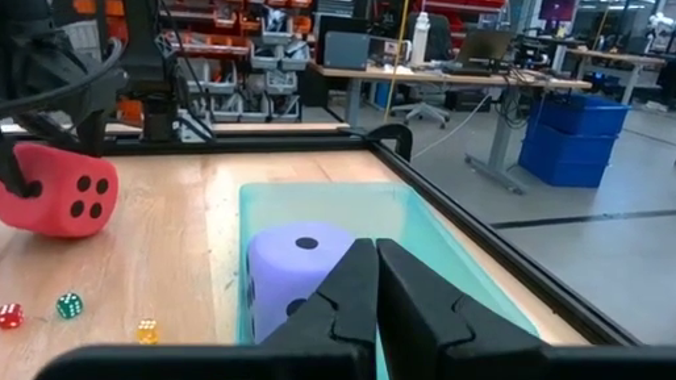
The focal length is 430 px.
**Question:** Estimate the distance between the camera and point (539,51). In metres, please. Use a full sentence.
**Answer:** Looking through the camera, point (539,51) is about 3.08 m away.

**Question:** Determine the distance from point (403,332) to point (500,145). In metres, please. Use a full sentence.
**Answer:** The actual distance between point (403,332) and point (500,145) is close to 3.28 m.

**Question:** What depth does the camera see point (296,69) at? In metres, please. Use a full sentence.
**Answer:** The depth of point (296,69) is 2.27 m.

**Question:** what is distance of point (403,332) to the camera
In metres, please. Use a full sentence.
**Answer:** The estimated depth of point (403,332) from the camera is 0.08 m.

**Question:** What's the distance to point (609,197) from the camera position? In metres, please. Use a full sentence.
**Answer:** From the lens, point (609,197) is about 3.03 m away.

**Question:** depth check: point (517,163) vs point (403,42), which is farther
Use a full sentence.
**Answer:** Looking at point (517,163) and point (403,42), the one further back is point (517,163).

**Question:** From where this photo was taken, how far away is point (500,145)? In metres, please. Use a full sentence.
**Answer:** The photo places point (500,145) at a depth of 3.12 m.

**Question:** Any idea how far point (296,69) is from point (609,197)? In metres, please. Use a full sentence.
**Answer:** Taking depth into account, point (296,69) and point (609,197) are 2.37 m apart.

